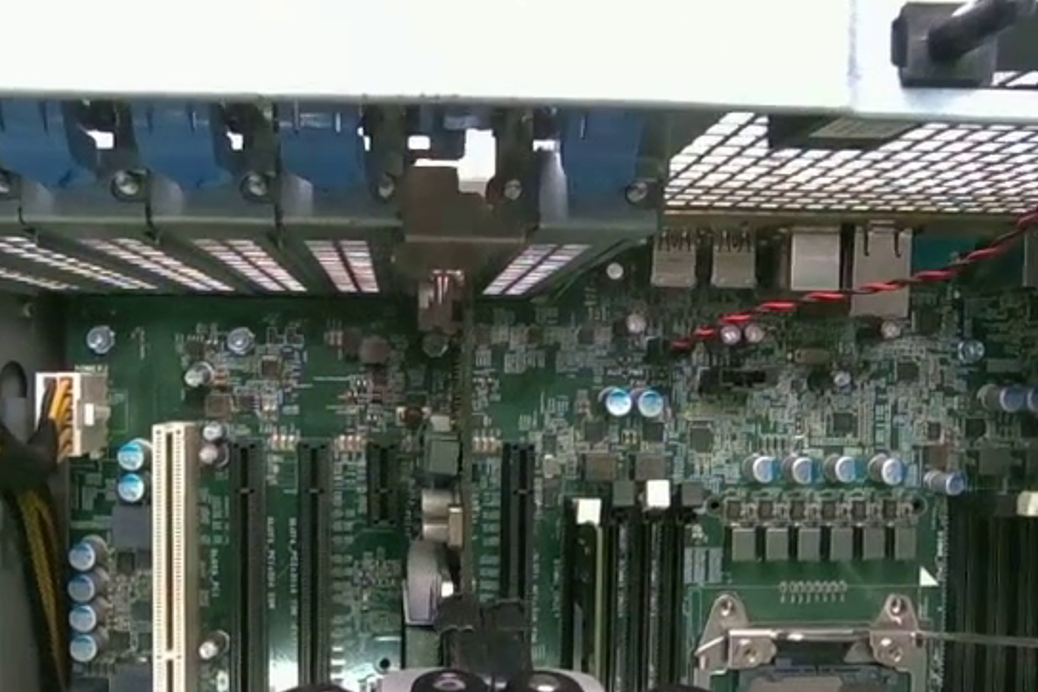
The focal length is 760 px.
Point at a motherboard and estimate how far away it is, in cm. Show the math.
Pixel: (715, 511)
Edge pixels: (71, 500), (946, 512)
Size in pixels = √((946 - 71)² + (512 - 500)²) = 875 px
True size ≈ 27.4 cm
Depth = focal length · true size / size in pixels = 760 · 27.4 / 875 = 23.8 cm
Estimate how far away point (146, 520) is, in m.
0.222
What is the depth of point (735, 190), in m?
0.177
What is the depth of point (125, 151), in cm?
11.7
